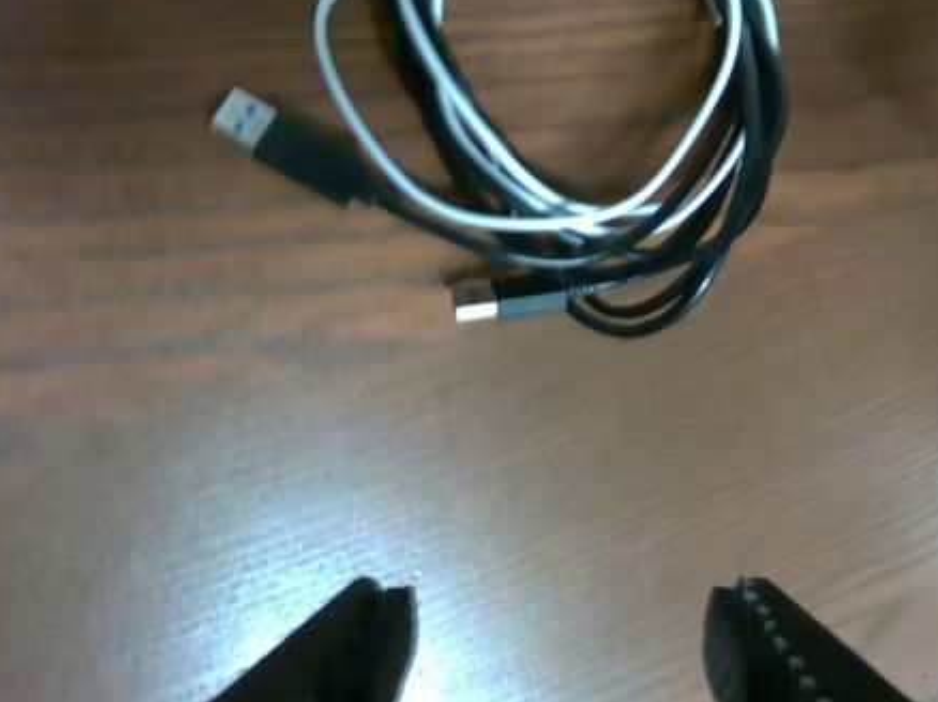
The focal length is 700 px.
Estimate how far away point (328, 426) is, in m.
0.208
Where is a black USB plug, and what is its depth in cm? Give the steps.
Location: (313, 157)
Edge pixels: (283, 174), (311, 124)
Span in the image = sqrt((311 - 283)**2 + (174 - 124)**2) = 57 px
Actual span ~ 1.6 cm
Distance = focal length * actual span / span in the image = 700 * 1.6 / 57 = 19.6 cm
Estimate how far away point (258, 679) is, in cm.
6.5
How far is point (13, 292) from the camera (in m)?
0.172
